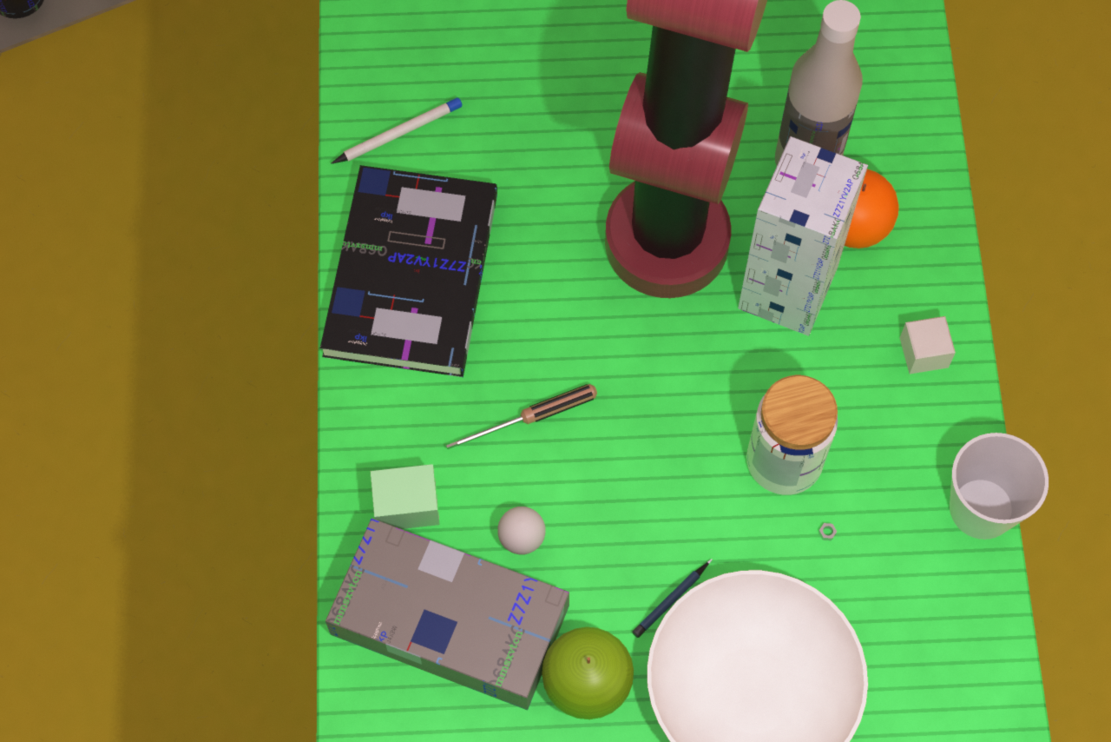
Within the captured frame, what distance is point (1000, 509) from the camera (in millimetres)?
1654

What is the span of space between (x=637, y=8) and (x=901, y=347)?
46.0cm

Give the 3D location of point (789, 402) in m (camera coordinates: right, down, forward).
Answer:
(0.186, 0.025, 1.570)

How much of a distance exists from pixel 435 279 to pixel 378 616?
31.4cm

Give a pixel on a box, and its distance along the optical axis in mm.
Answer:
(800, 235), 1569 mm

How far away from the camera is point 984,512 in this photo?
1.653 meters

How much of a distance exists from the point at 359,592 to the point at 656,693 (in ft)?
0.825

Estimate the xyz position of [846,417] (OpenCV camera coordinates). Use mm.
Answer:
(250, 40, 1692)

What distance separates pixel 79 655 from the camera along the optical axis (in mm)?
2336

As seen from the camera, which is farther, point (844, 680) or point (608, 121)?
point (608, 121)

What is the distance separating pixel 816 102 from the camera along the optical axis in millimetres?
1652

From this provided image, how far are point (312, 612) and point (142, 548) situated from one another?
22.4cm

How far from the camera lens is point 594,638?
1551mm

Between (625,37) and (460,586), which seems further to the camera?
(625,37)

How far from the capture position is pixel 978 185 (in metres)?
2.587

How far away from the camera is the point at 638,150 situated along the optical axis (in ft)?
5.100

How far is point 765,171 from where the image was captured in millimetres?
1787

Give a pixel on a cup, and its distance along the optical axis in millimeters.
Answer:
(995,485), 1663 millimeters

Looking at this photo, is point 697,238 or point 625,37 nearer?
point 697,238
